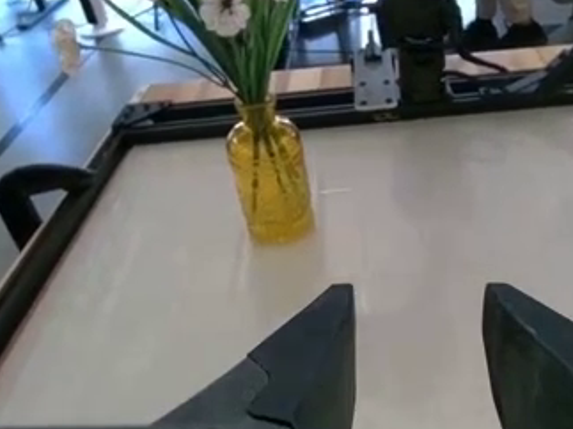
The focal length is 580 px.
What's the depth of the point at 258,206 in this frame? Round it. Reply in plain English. Relative to the camera, the point at 258,206 sits at a depth of 20 inches.
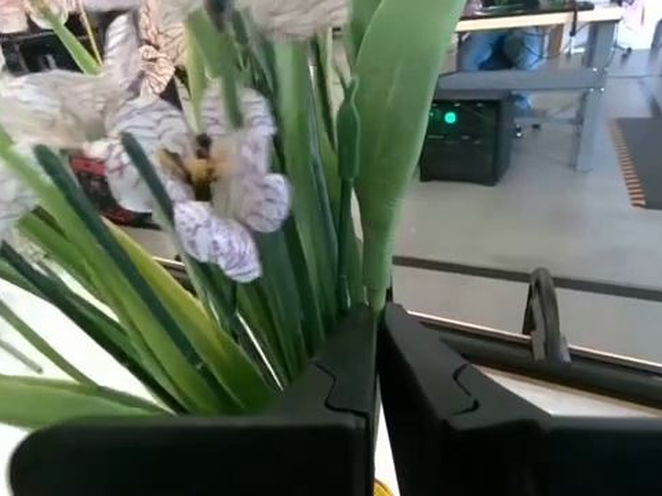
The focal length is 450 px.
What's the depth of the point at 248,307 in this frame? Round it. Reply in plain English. Relative to the camera, the point at 248,307 sits at a depth of 5 inches.
